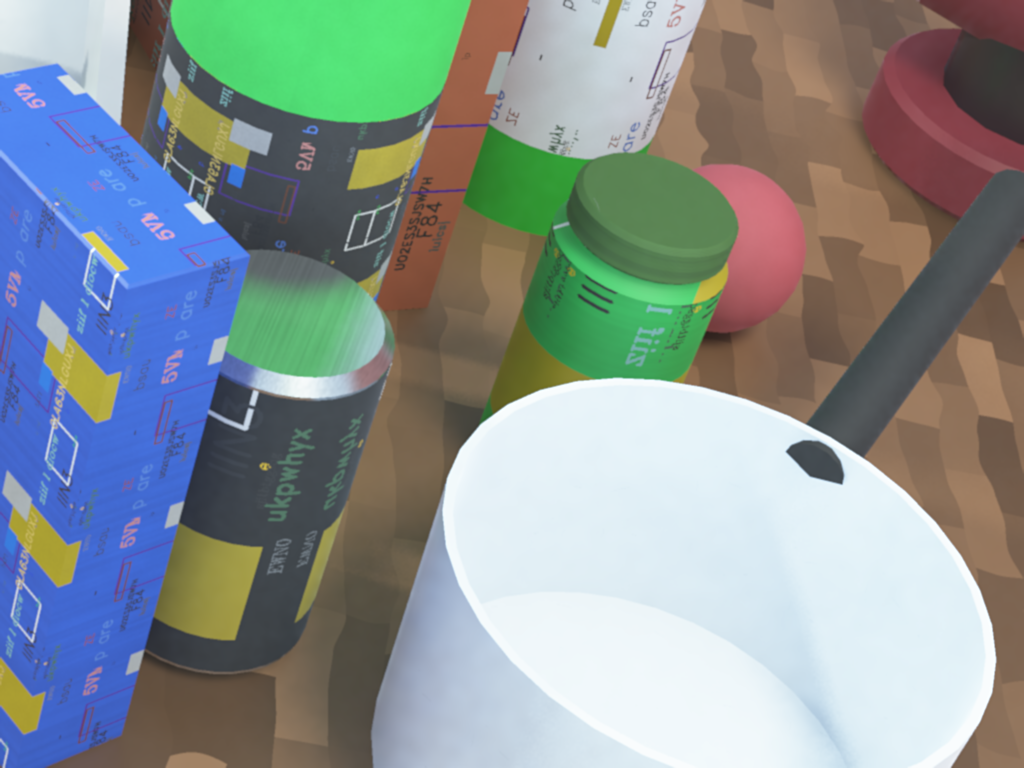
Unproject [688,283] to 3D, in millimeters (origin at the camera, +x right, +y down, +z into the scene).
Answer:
(58, -33, 786)

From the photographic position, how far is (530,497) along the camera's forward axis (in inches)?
30.31

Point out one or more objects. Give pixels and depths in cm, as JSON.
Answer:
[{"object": "can", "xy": [272, 466], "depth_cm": 68.3}]

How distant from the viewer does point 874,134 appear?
110.6 centimetres

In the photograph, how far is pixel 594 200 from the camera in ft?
2.572

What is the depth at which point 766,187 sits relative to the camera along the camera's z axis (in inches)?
36.58

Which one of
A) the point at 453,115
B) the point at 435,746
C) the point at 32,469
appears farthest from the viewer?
the point at 453,115

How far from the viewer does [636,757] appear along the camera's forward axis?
63.3cm

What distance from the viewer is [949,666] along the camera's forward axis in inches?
28.70

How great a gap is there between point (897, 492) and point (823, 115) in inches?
16.01

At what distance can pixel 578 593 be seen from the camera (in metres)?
0.812

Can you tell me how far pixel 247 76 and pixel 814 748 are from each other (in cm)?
28.7

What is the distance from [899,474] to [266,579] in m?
0.307

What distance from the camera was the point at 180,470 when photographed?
64.2 cm

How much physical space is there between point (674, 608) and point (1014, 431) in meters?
0.220

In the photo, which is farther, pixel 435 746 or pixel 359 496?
pixel 359 496

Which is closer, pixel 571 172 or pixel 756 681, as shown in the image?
pixel 756 681

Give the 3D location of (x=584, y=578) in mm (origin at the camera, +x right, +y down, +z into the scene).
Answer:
(25, 66, 808)
